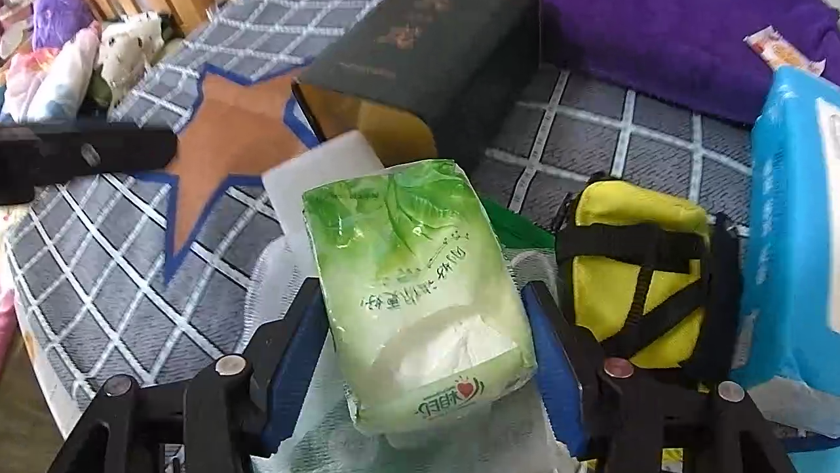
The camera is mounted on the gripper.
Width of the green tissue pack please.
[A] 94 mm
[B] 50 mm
B
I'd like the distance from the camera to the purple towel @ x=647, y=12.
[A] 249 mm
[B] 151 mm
A
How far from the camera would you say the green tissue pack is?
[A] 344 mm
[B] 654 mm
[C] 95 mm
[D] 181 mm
C
